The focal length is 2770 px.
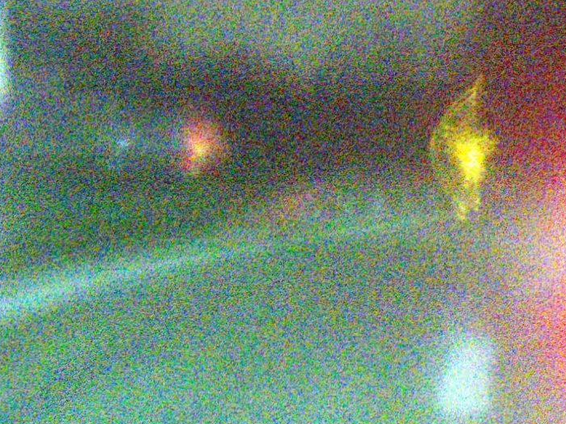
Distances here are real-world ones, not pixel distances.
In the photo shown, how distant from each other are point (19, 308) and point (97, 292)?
0.74 m

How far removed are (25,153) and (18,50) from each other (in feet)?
9.90

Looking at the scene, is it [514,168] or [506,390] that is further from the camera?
[514,168]

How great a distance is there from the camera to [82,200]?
2547cm

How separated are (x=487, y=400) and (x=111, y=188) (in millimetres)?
9058

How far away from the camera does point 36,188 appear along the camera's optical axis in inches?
1010

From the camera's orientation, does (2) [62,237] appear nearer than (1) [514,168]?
Yes

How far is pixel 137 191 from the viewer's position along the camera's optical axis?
25407 mm

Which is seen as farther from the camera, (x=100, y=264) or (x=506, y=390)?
(x=100, y=264)

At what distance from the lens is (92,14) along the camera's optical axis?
28.6m

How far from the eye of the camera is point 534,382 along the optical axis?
1840 cm

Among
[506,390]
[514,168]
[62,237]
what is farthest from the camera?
[514,168]

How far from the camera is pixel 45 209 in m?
25.4

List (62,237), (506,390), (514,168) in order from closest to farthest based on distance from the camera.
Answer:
(506,390) < (62,237) < (514,168)

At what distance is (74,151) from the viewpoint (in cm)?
2544

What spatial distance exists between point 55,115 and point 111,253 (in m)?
3.12

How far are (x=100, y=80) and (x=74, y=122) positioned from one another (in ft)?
1.55

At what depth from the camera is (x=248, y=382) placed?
18.3 m

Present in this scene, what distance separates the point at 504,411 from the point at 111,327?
385 inches

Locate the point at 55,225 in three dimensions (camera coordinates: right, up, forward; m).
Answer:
(-2.09, -0.12, 25.49)

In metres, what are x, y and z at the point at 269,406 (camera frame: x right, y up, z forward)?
(-0.08, -1.14, 16.35)

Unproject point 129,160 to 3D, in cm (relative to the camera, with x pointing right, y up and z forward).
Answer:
(-141, 47, 2559)

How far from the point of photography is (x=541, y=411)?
16.3 metres
